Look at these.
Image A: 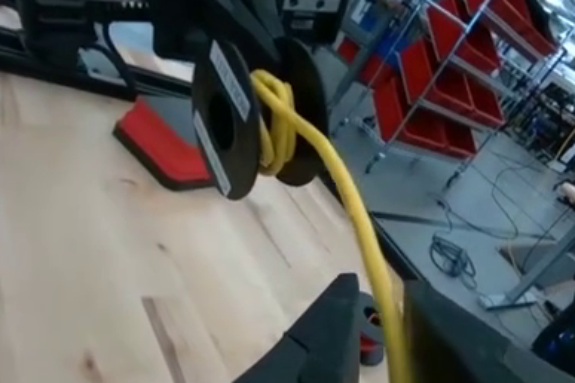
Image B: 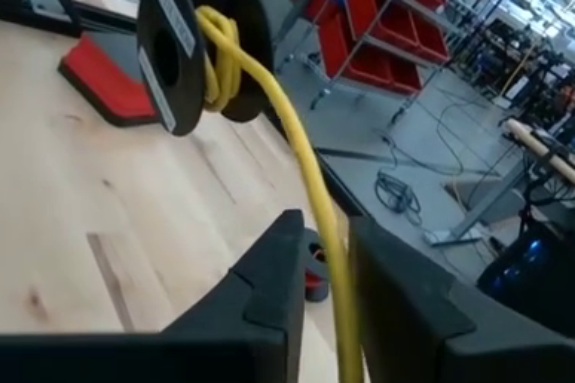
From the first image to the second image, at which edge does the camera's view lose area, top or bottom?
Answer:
top
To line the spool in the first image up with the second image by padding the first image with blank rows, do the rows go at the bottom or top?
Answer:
bottom
